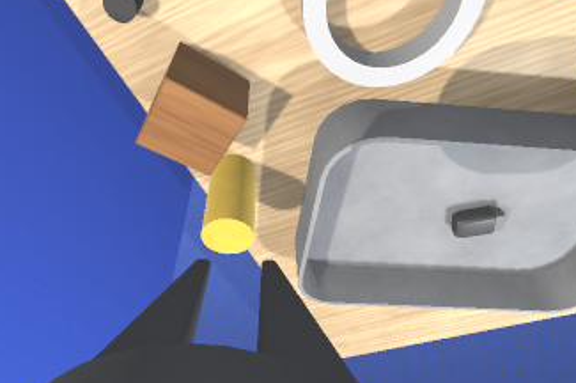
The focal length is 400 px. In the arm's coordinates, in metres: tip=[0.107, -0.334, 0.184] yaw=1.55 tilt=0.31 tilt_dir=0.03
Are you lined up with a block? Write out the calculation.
Block: pixel (195, 110)
Going straight down, the gripper lands at: (250, 69)
Gap right in the picture ≈ -0.030 m
Gap up in the picture ≈ -0.001 m
Picture right, in the arm's axes = (cos(yaw), sin(yaw)) = (cos(1.55), sin(1.55)) = (0.021, 1.000)
Picture up, in the arm's axes = (-sin(yaw), cos(yaw)) = (-1.000, 0.021)
Move = gap right × picture right + gap up × picture up = -0.030 × (0.021, 1.000) + (-0.001) × (-1.000, 0.021) = (0.000, -0.030) m
New position = tip + move = (0.107, -0.334) + (0.000, -0.030) = (0.107, -0.364) m
Length of the move = √(0.000² + (-0.030)²) = 0.030 m
Lined up (within 0.02 m)? 0.030 ≥ 0.02, so no
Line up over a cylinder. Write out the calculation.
Cylinder: pixel (231, 206)
Going straight down, the gripper lands at: (250, 69)
Gap right in the picture ≈ -0.014 m
Gap up in the picture ≈ -0.071 m
Picture right, in the arm's axes = (cos(yaw), sin(yaw)) = (cos(1.55), sin(1.55)) = (0.021, 1.000)
Picture up, in the arm's axes = (-sin(yaw), cos(yaw)) = (-1.000, 0.021)
Move = gap right × picture right + gap up × picture up = -0.014 × (0.021, 1.000) + (-0.071) × (-1.000, 0.021) = (0.071, -0.015) m
New position = tip + move = (0.107, -0.334) + (0.071, -0.015) = (0.178, -0.349) m
Length of the move = √(0.071² + (-0.015)²) = 0.073 m
Lined up already (within 0.02 m)? 0.073 ≥ 0.02, so no
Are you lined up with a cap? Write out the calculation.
Cap: pixel (123, 0)
Going straight down, the gripper lands at: (250, 69)
Gap right in the picture ≈ -0.070 m
Gap up in the picture ≈ 0.049 m
Picture right, in the arm's axes = (cos(yaw), sin(yaw)) = (cos(1.55), sin(1.55)) = (0.021, 1.000)
Picture up, in the arm's axes = (-sin(yaw), cos(yaw)) = (-1.000, 0.021)
Move = gap right × picture right + gap up × picture up = -0.070 × (0.021, 1.000) + 0.049 × (-1.000, 0.021) = (-0.050, -0.069) m
New position = tip + move = (0.107, -0.334) + (-0.050, -0.069) = (0.057, -0.403) m
Length of the move = √((-0.050)² + (-0.069)²) = 0.085 m
Lined up (within 0.02 m)? 0.085 ≥ 0.02, so no
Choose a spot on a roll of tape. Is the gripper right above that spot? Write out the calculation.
Roll of tape: pixel (454, 2)
Going straight down, the gripper lands at: (250, 69)
Gap right in the picture ≈ 0.121 m
Gap up in the picture ≈ 0.050 m
Picture right, in the arm's axes = (cos(yaw), sin(yaw)) = (cos(1.55), sin(1.55)) = (0.021, 1.000)
Picture up, in the arm's axes = (-sin(yaw), cos(yaw)) = (-1.000, 0.021)
Move = gap right × picture right + gap up × picture up = 0.121 × (0.021, 1.000) + 0.050 × (-1.000, 0.021) = (-0.047, 0.122) m
New position = tip + move = (0.107, -0.334) + (-0.047, 0.122) = (0.060, -0.212) m
Length of the move = √((-0.047)² + 0.122²) = 0.131 m
Lined up (within 0.02 m)? 0.131 ≥ 0.02, so no
